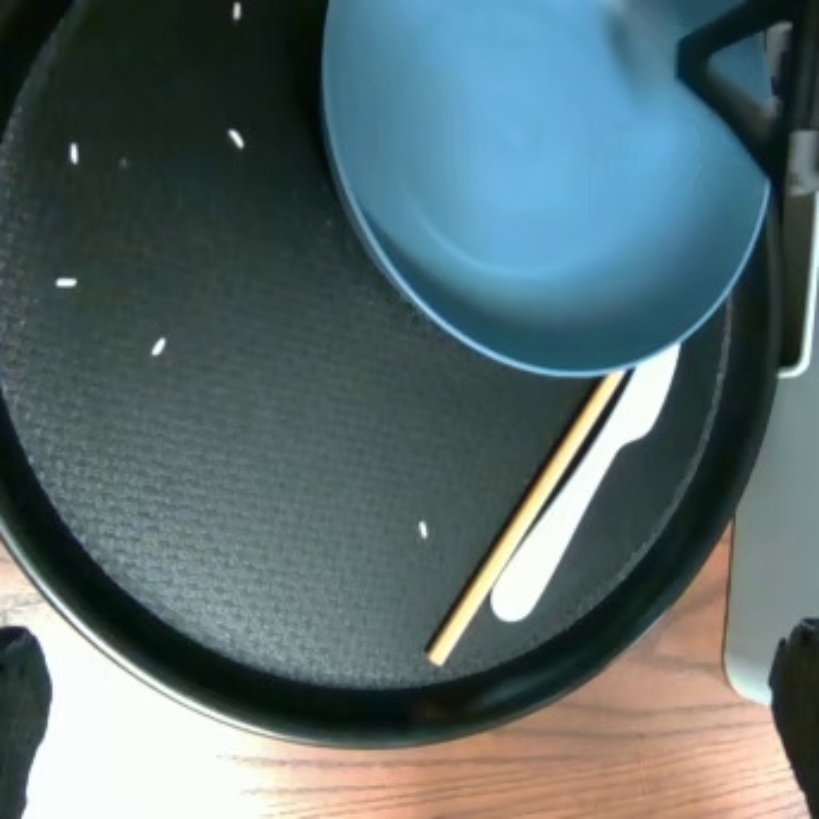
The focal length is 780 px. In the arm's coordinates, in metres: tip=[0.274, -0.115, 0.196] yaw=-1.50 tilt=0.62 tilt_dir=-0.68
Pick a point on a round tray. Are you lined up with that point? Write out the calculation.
Round tray: pixel (251, 453)
Going straight down, the gripper lands at: (162, 472)
Error right in the image ≈ 0.031 m
Error up in the image ≈ 0.006 m
Image right, in the arm's axes = (cos(yaw), sin(yaw)) = (cos(-1.50), sin(-1.50)) = (0.071, -0.997)
Image up, in the arm's axes = (-sin(yaw), cos(yaw)) = (0.997, 0.071)
Move = error right * image right + error up * image up = 0.031 * (0.071, -0.997) + 0.006 * (0.997, 0.071) = (0.008, -0.030) m
New position = tip + move = (0.274, -0.115) + (0.008, -0.030) = (0.282, -0.145) m
Length of the move = sqrt(0.008^2 + (-0.030)^2) = 0.031 m
Lined up (within 0.02 m)? 0.031 >= 0.02, so no
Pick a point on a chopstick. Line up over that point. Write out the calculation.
Chopstick: pixel (515, 532)
Going straight down, the gripper lands at: (162, 472)
Error right in the image ≈ 0.146 m
Error up in the image ≈ -0.031 m
Image right, in the arm's axes = (cos(yaw), sin(yaw)) = (cos(-1.50), sin(-1.50)) = (0.071, -0.997)
Image up, in the arm's axes = (-sin(yaw), cos(yaw)) = (0.997, 0.071)
Move = error right * image right + error up * image up = 0.146 * (0.071, -0.997) + (-0.031) * (0.997, 0.071) = (-0.021, -0.148) m
New position = tip + move = (0.274, -0.115) + (-0.021, -0.148) = (0.253, -0.263) m
Length of the move = sqrt((-0.021)^2 + (-0.148)^2) = 0.149 m
Lined up before the move (within 0.02 m)? 0.149 >= 0.02, so no
